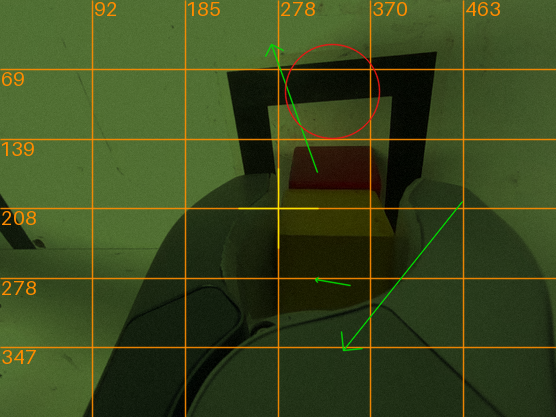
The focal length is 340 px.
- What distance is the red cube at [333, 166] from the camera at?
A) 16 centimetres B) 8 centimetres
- A
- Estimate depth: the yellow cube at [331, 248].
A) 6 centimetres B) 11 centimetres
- B
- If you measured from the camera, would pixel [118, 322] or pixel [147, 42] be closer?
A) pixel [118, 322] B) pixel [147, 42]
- B
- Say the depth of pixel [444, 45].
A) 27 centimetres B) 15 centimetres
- B
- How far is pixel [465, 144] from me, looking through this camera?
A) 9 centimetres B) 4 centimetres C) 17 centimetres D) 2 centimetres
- C
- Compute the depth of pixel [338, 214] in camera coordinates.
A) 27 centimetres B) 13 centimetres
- B
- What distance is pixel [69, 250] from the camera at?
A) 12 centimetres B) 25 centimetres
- B
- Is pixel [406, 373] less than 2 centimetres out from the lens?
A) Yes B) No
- B
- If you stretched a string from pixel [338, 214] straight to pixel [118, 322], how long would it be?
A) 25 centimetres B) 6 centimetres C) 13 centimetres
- A
